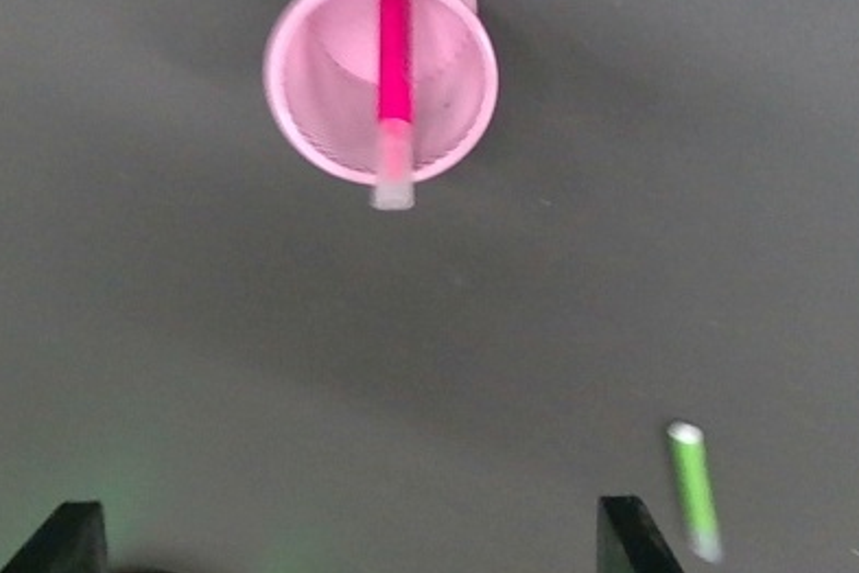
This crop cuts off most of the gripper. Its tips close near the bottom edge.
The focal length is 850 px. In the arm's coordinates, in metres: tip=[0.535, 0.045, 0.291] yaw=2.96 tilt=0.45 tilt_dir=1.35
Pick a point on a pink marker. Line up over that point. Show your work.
Pink marker: at (390, 132)
Where the gripper would land: (389, 126)
Error right in the picture: about 0.000 m
Error up in the picture: about -0.002 m
Picture right, in the arm's axes = (cos(yaw), sin(yaw)) = (cos(2.96), sin(2.96)) = (-0.984, 0.181)
Picture up, in the arm's axes = (-sin(yaw), cos(yaw)) = (-0.181, -0.984)
Move = error right * picture right + error up * picture up = 0.000 * (-0.984, 0.181) + (-0.002) * (-0.181, -0.984) = (0.000, 0.002) m
Target = tip + move = (0.535, 0.045) + (0.000, 0.002) = (0.535, 0.047) m
Distance to move = sqrt(0.000^2 + 0.002^2) = 0.002 m
Lined up before moving (within 0.02 m)? 0.002 < 0.02, so yes
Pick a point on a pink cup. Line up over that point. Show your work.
Pink cup: at (322, 49)
Where the gripper would land: (389, 126)
Error right in the picture: about -0.033 m
Error up in the picture: about 0.008 m
Picture right, in the arm's axes = (cos(yaw), sin(yaw)) = (cos(2.96), sin(2.96)) = (-0.984, 0.181)
Picture up, in the arm's axes = (-sin(yaw), cos(yaw)) = (-0.181, -0.984)
Move = error right * picture right + error up * picture up = -0.033 * (-0.984, 0.181) + 0.008 * (-0.181, -0.984) = (0.031, -0.014) m
Target = tip + move = (0.535, 0.045) + (0.031, -0.014) = (0.566, 0.031) m
Distance to move = sqrt(0.031^2 + (-0.014)^2) = 0.034 m
Lined up before moving (within 0.02 m)? 0.034 >= 0.02, so no
